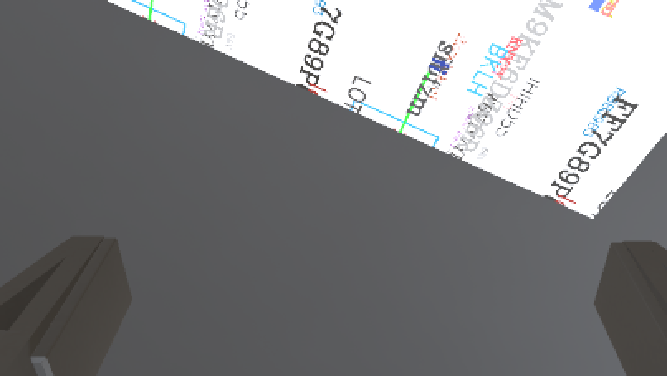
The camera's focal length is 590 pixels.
Q: What's the distance between the spot at pixel (96, 100) and the spot at pixel (239, 52) (m)?
A: Around 0.111 metres
Q: Does the spot at pixel (626, 53) appear deeper in the image than the spot at pixel (96, 100)? Write 1 for yes and 0 for no.
A: 0
Q: The spot at pixel (179, 252) or the spot at pixel (138, 22): which one is farther away from the camera?
A: The spot at pixel (179, 252)
Q: i need the depth for the spot at pixel (23, 148)
Measure in m.
A: Around 0.318 metres
Q: Straight-line distance, the spot at pixel (138, 22) to the spot at pixel (500, 244) (m)?
A: Around 0.185 metres
Q: camera to the spot at pixel (239, 52) distance pls
Measure in m.
A: Around 0.205 metres
